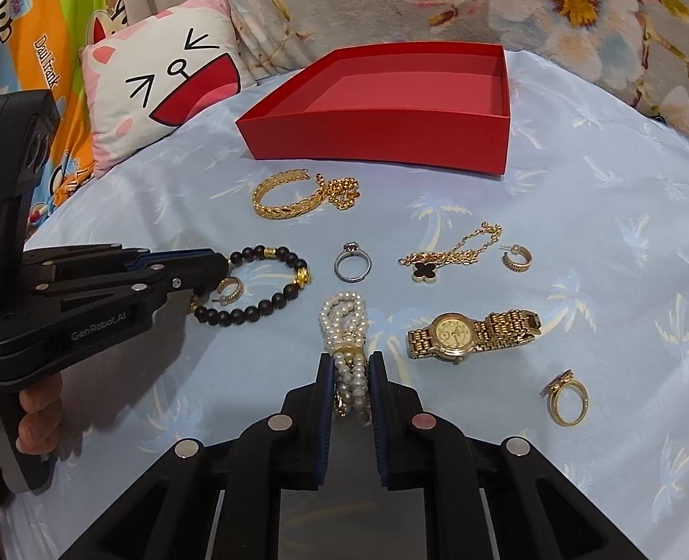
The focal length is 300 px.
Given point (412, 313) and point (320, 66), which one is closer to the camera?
point (412, 313)

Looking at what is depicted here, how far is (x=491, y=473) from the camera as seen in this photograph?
0.190 feet

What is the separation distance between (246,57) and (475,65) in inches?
20.01

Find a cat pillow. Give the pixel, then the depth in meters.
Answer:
(168, 85), 0.407 meters

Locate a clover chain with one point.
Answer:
(449, 253)

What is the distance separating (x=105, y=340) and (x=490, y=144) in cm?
24.3

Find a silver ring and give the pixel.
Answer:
[352, 263]

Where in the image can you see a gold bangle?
(277, 204)

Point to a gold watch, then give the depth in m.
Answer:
(469, 335), 0.126 m

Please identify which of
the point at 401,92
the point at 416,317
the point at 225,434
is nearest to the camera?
the point at 225,434

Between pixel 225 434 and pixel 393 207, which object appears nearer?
pixel 225 434

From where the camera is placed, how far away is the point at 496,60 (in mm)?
283

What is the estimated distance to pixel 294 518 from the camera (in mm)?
90

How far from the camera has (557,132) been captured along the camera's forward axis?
22.2cm

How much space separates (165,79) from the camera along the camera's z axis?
39.9cm

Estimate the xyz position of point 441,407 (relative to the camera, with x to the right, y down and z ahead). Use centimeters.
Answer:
(4.0, 5.2, 11.2)

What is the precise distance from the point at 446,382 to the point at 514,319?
42 millimetres

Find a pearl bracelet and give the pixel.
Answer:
(346, 317)

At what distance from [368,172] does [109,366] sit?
0.778 ft

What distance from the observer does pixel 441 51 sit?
307mm

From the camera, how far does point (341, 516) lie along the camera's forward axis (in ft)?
0.29

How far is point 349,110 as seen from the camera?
20.2cm

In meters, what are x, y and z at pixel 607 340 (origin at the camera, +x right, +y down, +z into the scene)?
(0.133, 0.029, 0.110)
